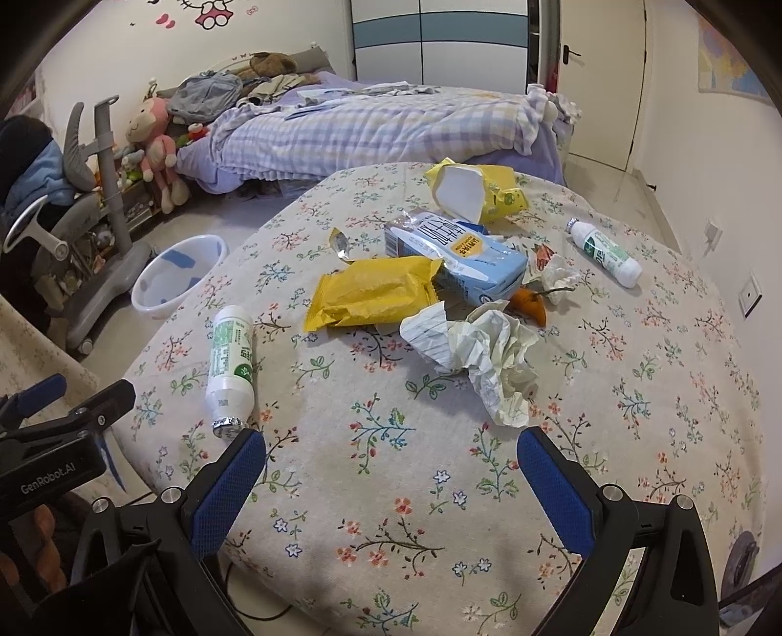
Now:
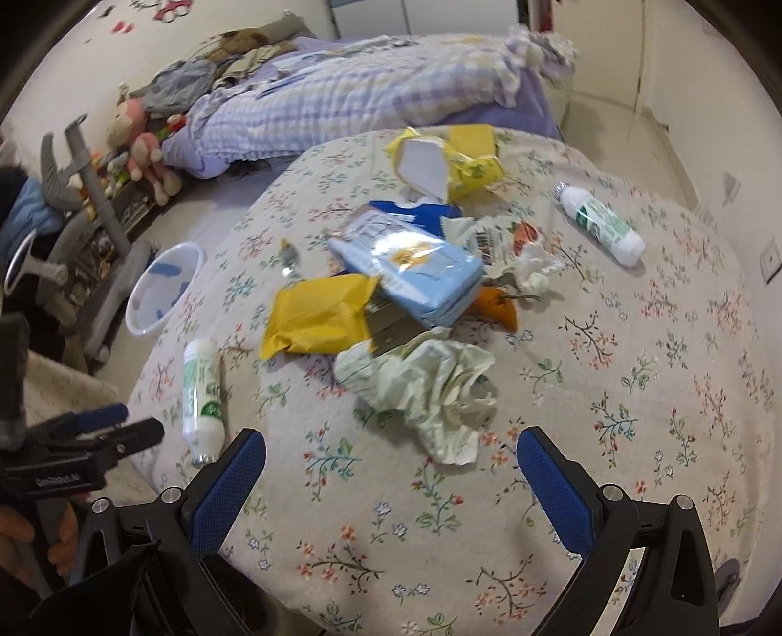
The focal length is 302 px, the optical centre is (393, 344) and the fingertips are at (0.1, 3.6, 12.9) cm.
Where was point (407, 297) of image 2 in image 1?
[469, 276]
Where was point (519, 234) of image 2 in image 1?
[540, 253]
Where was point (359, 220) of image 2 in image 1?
[416, 218]
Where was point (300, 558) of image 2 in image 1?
[343, 540]
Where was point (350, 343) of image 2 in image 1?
[418, 308]
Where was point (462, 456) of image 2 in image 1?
[517, 420]
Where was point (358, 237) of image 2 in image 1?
[419, 229]
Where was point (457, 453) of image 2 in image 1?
[512, 418]
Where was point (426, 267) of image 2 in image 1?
[482, 256]
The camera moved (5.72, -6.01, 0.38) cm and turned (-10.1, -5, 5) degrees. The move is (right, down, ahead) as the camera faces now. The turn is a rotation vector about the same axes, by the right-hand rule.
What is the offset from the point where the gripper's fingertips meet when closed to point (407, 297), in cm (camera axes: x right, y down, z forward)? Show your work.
Match in image 1: (469, 276)
Lens distortion: small
Corrected for the turn = (469, 276) rotated by (10.1, 5, -5) degrees = (494, 206)
Shift in y = 206 − 297 = -91 px
Pixels from centre = 206 − 344 = -138 px
Depth = (focal length × move down − pixels from centre × move ahead) ÷ shift = (302 × (-6.01) − (-138) × 0.38) ÷ (-91) = (-1815.02 − (-52.44)) ÷ (-91) = -1762.58 ÷ (-91) = 19.4 cm
Right of the camera = (x − centre x) × depth ÷ focal length = (407 − 393) × 19.4 ÷ 302 = 0.9 cm
Down from the camera = (y − centre y) × depth ÷ focal length = (297 − 344) × 19.4 ÷ 302 = -3.0 cm
Offset = (right, down, depth) − fingertips = (0.9, -3.0, 19.4) − (0.1, 3.6, 12.9) = (0.8, -6.6, 6.5) cm
Between the fingers? no
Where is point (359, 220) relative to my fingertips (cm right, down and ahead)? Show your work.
Match in image 1: (416, 218)
Lens distortion: small
Corrected for the turn = (416, 218) rotated by (10.1, 5, -5) degrees = (432, 145)
Shift in y = 145 − 220 = -75 px
Pixels from centre = 145 − 344 = -199 px
Depth = (focal length × move down − pixels from centre × move ahead) ÷ shift = (302 × (-6.01) − (-199) × 0.38) ÷ (-75) = (-1815.02 − (-75.62)) ÷ (-75) = -1739.4 ÷ (-75) = 23.2 cm
Right of the camera ≈ -2.8 cm
Down from the camera ≈ -10.2 cm
Offset = (right, down, depth) − fingertips = (-2.8, -10.2, 23.2) − (0.1, 3.6, 12.9) = (-2.9, -13.8, 10.3) cm
Between the fingers? no
